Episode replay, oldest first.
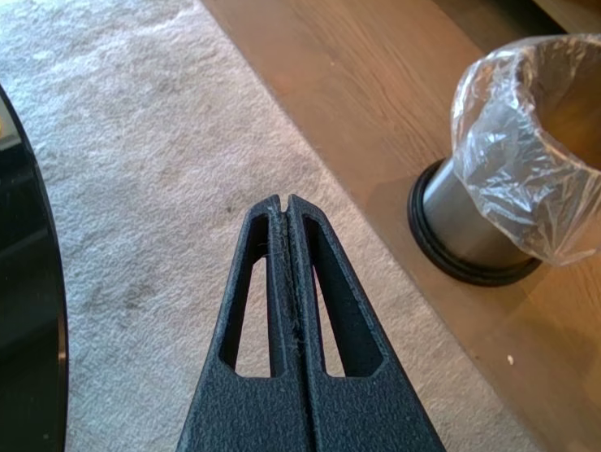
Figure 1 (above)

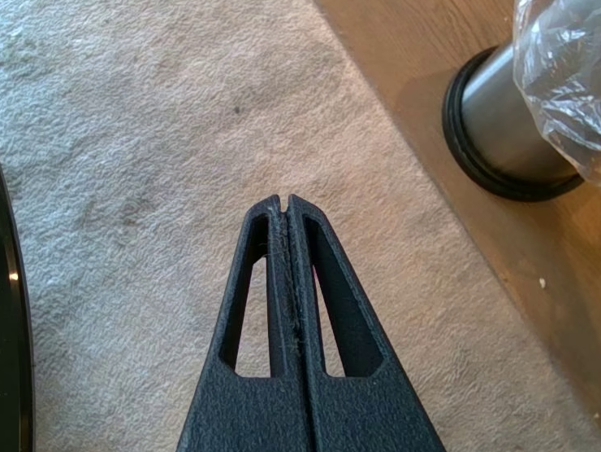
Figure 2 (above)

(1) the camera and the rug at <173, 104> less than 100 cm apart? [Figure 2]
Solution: Yes
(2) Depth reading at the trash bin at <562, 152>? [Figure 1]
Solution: 58.6 cm
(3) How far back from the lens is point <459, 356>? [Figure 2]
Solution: 70.9 cm
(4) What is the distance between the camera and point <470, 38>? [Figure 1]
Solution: 110.1 cm
